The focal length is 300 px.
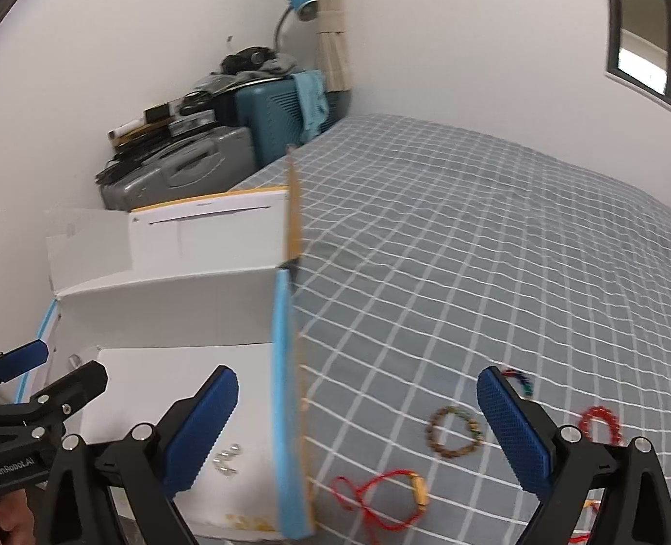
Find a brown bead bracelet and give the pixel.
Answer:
(455, 431)

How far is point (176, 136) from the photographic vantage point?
2.326 feet

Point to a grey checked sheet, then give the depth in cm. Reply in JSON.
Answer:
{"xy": [474, 244], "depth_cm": 51.9}

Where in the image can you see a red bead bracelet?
(600, 424)

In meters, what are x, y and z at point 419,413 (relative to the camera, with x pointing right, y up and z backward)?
(0.086, -0.148, -0.279)

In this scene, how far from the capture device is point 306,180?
2.464 ft

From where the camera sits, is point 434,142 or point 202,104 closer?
point 202,104

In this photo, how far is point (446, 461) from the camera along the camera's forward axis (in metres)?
0.233

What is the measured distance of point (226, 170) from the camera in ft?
2.578

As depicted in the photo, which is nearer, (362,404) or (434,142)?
(362,404)

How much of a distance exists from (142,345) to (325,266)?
1.006 ft

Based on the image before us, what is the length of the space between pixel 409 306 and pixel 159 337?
0.342m

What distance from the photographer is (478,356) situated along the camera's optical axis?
0.327 meters

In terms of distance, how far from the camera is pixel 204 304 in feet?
0.995

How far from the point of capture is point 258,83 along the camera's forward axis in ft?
2.651

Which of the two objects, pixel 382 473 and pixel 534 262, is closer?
pixel 382 473

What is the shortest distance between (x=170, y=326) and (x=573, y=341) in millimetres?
550

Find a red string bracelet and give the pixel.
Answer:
(384, 498)

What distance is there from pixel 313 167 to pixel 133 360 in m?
0.668

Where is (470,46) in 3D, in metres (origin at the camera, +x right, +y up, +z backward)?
(0.441, 0.796, -0.733)

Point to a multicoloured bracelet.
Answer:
[522, 380]

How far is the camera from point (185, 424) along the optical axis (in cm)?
7.0
